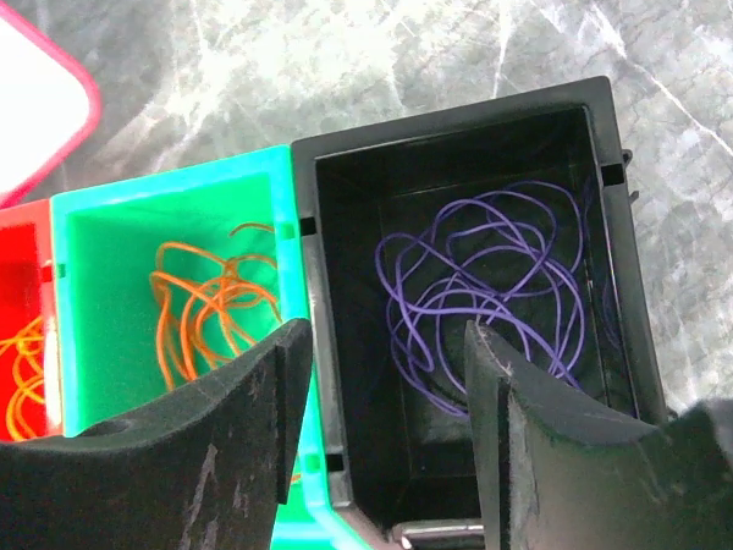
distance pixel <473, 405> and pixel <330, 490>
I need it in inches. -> 3.7 inches
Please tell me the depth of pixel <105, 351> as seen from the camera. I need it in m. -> 0.249 meters
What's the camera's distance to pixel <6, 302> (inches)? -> 12.9 inches
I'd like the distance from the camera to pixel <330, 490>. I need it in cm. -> 19.9 centimeters
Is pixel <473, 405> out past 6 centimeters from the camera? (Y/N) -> Y
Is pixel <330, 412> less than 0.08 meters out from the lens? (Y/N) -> N
